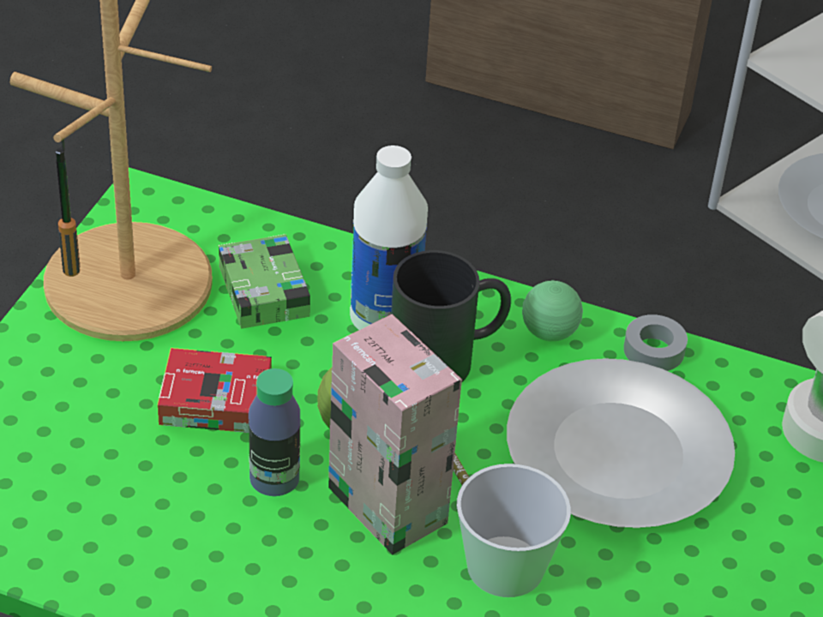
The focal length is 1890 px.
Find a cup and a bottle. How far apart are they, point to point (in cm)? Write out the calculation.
Cup: at (511, 522), depth: about 158.8 cm
Bottle: at (384, 234), depth: about 168.1 cm
Gap in the image plane: about 26.8 cm
Depth gap = 168.1 - 158.8 = 9.3 cm
Distance = sqrt(gap in the image plane^2 + depth gap^2) = sqrt(26.8^2 + 9.3^2) = 28.4 cm
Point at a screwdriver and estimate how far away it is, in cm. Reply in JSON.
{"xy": [66, 222], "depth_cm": 161.6}
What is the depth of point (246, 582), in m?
1.553
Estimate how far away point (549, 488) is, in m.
1.553
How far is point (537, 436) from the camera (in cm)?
167.4
